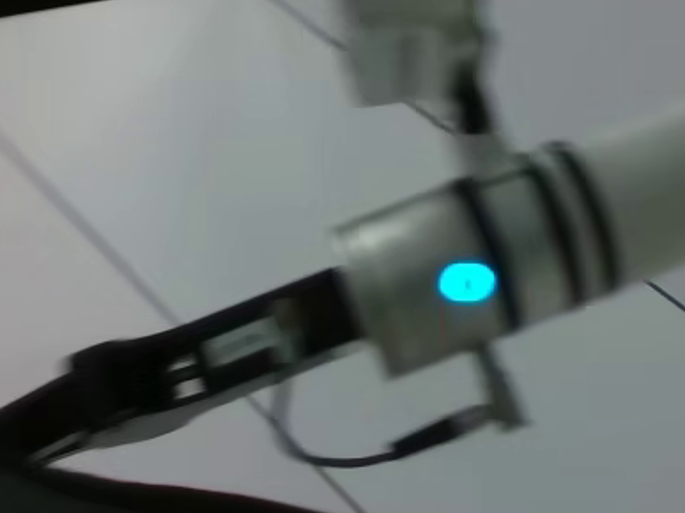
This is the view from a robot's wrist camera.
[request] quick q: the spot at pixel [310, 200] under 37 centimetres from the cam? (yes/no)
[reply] no
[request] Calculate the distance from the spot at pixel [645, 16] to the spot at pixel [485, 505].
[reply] 41.2 centimetres
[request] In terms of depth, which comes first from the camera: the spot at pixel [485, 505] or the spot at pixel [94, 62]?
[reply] The spot at pixel [485, 505] is the nearer one.
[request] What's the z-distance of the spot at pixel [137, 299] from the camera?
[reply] Roughly 75.1 centimetres.
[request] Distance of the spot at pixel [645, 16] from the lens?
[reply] 85.3 centimetres, roughly.
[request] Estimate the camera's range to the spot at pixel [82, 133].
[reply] That's 87.3 centimetres.
